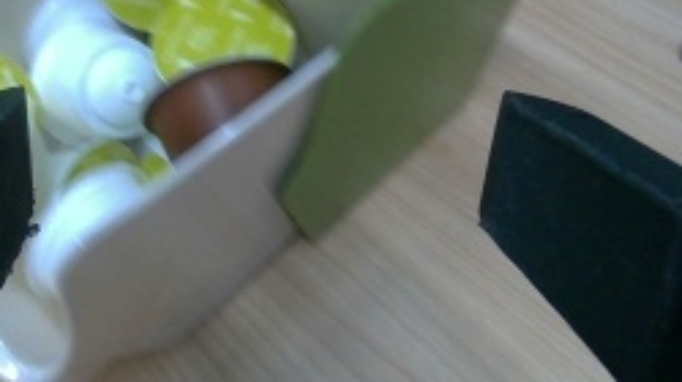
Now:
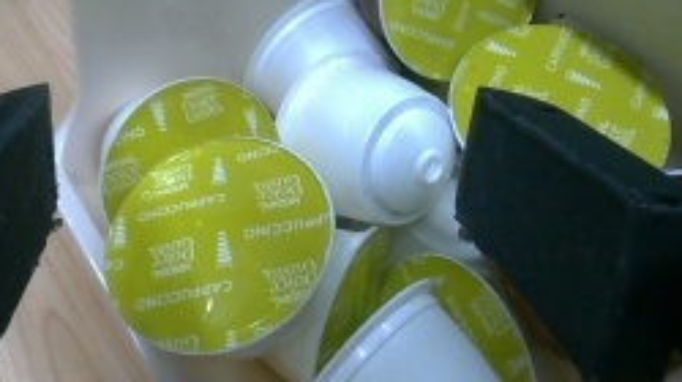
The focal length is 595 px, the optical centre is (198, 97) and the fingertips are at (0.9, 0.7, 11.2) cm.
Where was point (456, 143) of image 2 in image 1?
[154, 72]
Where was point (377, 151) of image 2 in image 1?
[89, 82]
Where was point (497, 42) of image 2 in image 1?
out of view
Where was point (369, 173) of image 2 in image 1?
[87, 99]
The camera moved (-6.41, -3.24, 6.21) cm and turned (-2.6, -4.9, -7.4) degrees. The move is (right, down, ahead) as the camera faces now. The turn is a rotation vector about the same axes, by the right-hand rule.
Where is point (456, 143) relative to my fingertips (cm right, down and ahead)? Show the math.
Match in image 1: (154, 72)
Lens distortion: small
With the camera's turn undone = (154, 72) rotated by (2.6, 4.9, 7.4) degrees = (210, 43)
Disparity in x = 210 - 456 = -246 px
Pixels from centre = 210 - 198 = 12 px
Depth = (focal length * move right - pixels from centre * move ahead) / disparity = (595 * (-6.41) - 12 * 6.21) / (-246) = (-3813.95 - 74.52) / (-246) = -3888.47 / (-246) = 15.8 cm
Right of the camera = (x - centre x) * depth / focal length = (456 - 198) * 15.8 / 595 = 6.9 cm
Down from the camera = (y - centre y) * depth / focal length = (143 - 97) * 15.8 / 595 = 1.2 cm
Offset = (right, down, depth) - fingertips = (6.9, 1.2, 15.8) - (0.9, 0.7, 11.2) = (6.0, 0.5, 4.6) cm
If I closed now, would that point be between the fingertips? no
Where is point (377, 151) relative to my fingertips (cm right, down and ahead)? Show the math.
Match in image 1: (89, 82)
Lens distortion: small
With the camera's turn undone = (89, 82) rotated by (2.6, 4.9, 7.4) degrees = (145, 45)
Disparity in x = 145 - 377 = -232 px
Pixels from centre = 145 - 198 = -53 px
Depth = (focal length * move right - pixels from centre * move ahead) / disparity = (595 * (-6.41) - (-53) * 6.21) / (-232) = (-3813.95 - (-329.13)) / (-232) = -3484.82 / (-232) = 15.0 cm
Right of the camera = (x - centre x) * depth / focal length = (377 - 198) * 15.0 / 595 = 4.5 cm
Down from the camera = (y - centre y) * depth / focal length = (151 - 97) * 15.0 / 595 = 1.4 cm
Offset = (right, down, depth) - fingertips = (4.5, 1.4, 15.0) - (0.9, 0.7, 11.2) = (3.6, 0.7, 3.8) cm
If I closed now, would that point be between the fingertips? no
